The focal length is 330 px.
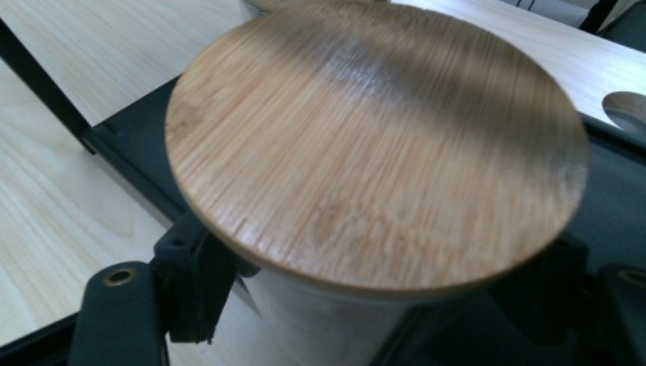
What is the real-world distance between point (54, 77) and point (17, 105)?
1.24 inches

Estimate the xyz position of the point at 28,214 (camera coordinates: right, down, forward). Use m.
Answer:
(-0.154, 0.017, 0.172)

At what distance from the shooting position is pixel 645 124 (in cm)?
24.5

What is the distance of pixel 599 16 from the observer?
28.01 inches

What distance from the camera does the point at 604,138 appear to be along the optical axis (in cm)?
19.7

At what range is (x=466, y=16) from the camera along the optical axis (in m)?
0.30

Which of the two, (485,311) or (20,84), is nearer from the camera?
(485,311)

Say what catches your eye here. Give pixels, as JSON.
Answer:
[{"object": "bamboo-lidded jar", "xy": [377, 153]}]

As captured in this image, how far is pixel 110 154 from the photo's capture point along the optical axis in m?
0.18

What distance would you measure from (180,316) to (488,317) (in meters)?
0.13

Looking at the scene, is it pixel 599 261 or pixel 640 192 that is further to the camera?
pixel 640 192

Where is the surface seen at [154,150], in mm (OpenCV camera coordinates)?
(-94, -18, 185)

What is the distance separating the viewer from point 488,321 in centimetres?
13.9

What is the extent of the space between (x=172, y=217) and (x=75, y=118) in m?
0.08

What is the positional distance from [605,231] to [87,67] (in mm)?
340

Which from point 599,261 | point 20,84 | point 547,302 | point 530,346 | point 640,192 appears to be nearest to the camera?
point 547,302

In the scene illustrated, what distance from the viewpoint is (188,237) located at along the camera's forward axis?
6.9 cm

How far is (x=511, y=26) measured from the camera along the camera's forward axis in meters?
0.29
